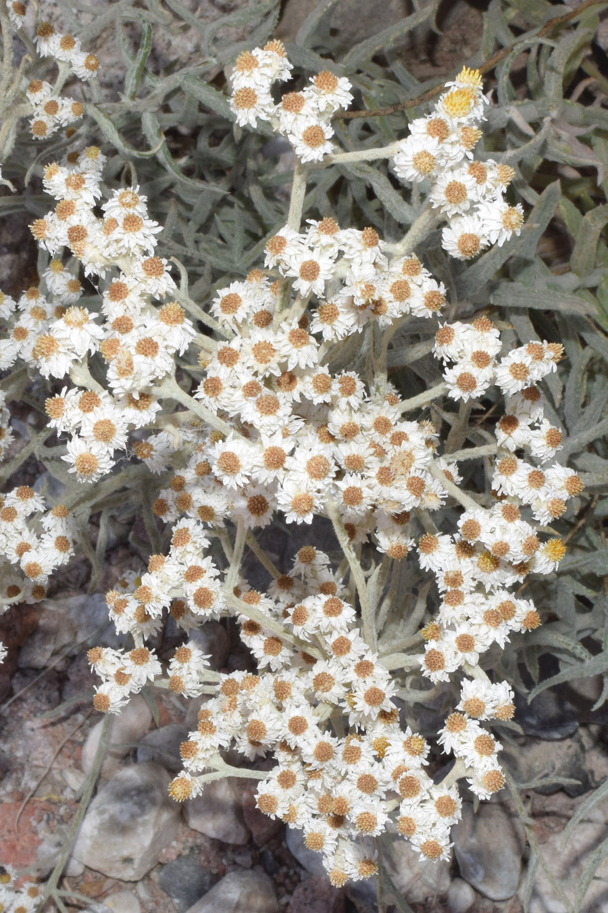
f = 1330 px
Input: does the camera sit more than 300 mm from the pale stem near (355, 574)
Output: no
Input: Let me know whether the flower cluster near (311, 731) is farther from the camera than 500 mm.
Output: no
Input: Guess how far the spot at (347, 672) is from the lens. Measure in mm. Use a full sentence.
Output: From the lens, the spot at (347, 672) is about 247 mm away.
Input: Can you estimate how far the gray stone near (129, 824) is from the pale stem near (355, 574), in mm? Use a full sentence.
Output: The Euclidean distance from the pale stem near (355, 574) to the gray stone near (129, 824) measures 144 mm.
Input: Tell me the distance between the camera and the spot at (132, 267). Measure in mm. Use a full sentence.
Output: From where the picture was taken, the spot at (132, 267) is about 236 mm away.
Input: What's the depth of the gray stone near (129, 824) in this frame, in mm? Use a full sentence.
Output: In camera coordinates, the gray stone near (129, 824) has a depth of 347 mm.
